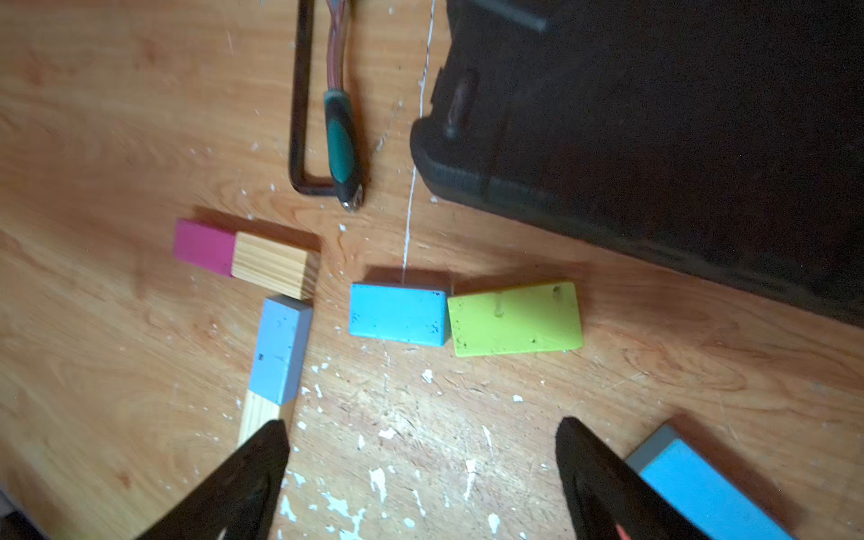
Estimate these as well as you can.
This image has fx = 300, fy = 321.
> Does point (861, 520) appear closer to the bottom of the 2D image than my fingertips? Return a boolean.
True.
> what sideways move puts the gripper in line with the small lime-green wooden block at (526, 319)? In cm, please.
Just about 4.9 cm right.
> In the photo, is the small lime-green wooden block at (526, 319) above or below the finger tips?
In the photo, the small lime-green wooden block at (526, 319) is above the finger tips.
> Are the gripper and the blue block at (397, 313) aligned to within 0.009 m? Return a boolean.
false
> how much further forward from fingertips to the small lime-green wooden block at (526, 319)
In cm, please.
Roughly 5.8 cm ahead of the tips.
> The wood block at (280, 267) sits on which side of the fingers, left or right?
Left, as far as I can tell.
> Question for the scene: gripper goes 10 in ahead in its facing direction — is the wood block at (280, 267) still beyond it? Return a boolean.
false
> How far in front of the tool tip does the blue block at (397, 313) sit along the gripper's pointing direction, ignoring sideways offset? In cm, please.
7.8 cm ahead.
